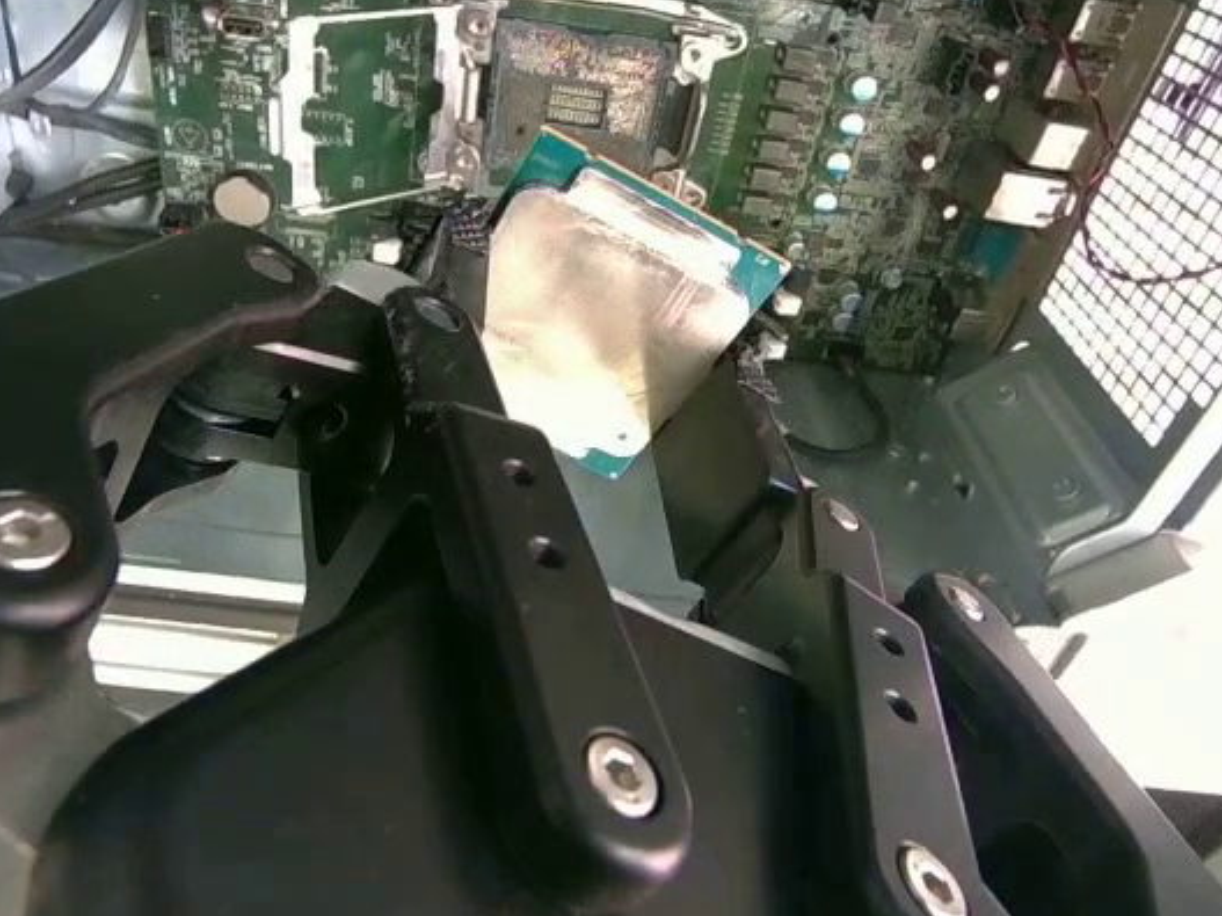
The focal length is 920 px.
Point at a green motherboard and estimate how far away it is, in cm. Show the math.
Position in the image: (768, 17)
Edges: (158, 98), (1009, 98)
Size in the image = 1009 - 158 = 851 px
Actual size ≈ 28.6 cm
Distance from the camera = focal length · actual size / size in the image = 920 · 28.6 / 851 = 30.9 cm
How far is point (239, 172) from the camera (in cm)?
32.5
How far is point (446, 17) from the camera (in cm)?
28.3
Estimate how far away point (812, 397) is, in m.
0.35
